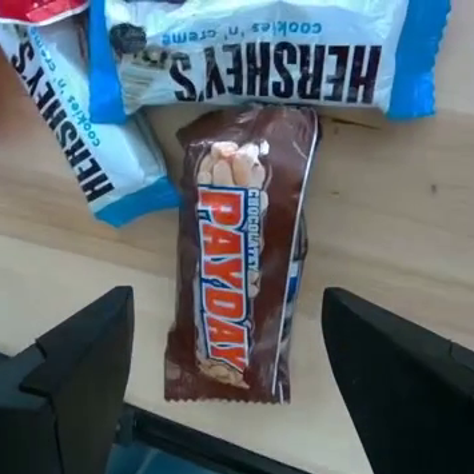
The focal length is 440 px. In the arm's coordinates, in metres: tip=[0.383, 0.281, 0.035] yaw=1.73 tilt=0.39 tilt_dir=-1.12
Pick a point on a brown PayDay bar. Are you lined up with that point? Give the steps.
Brown PayDay bar: at (241, 269)
Spot straight below the gripper: (251, 287)
Error right in the image ≈ -0.003 m
Error up in the image ≈ 0.005 m
Image right, in the arm's axes = (cos(yaw), sin(yaw)) = (cos(1.73), sin(1.73)) = (-0.159, 0.987)
Image up, in the arm's axes = (-sin(yaw), cos(yaw)) = (-0.987, -0.159)
Move = error right × image right + error up × image up = -0.003 × (-0.159, 0.987) + 0.005 × (-0.987, -0.159) = (-0.004, -0.004) m
Target = tip + move = (0.383, 0.281) + (-0.004, -0.004) = (0.379, 0.277) m
Distance to move = √((-0.004)² + (-0.004)²) = 0.006 m
Lined up (within 0.02 m)? 0.006 < 0.02, so yes
